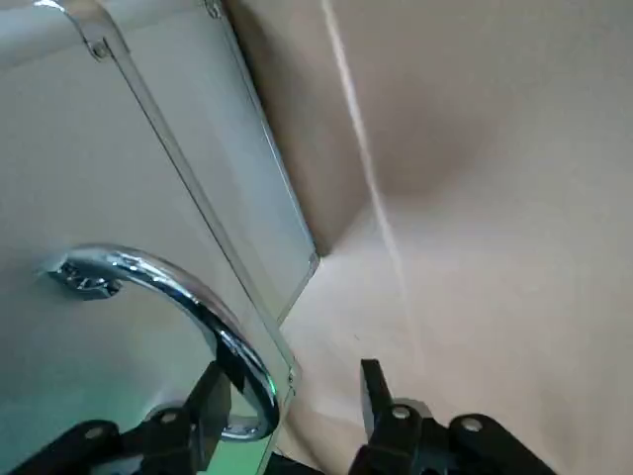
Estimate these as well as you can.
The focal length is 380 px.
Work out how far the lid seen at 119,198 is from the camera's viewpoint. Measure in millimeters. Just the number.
192

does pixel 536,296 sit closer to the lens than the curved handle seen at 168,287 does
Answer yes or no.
No

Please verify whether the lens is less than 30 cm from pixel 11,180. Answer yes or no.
Yes

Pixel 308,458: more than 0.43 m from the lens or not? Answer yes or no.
Yes

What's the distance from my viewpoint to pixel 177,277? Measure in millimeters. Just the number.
127

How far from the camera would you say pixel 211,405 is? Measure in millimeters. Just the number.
122

